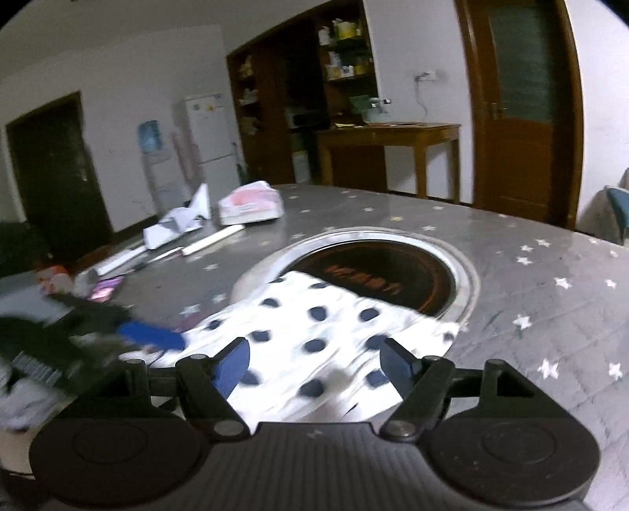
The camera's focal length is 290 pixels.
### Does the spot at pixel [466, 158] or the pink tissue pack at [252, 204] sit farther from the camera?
the spot at pixel [466, 158]

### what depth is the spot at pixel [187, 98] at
~261 centimeters

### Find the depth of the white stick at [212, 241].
~54 centimeters

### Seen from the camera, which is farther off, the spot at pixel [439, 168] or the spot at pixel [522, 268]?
the spot at pixel [439, 168]

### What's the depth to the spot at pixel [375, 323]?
~25 centimeters

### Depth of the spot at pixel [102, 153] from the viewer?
~252 centimeters

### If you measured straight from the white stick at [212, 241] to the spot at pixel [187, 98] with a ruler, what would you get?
~304 centimeters

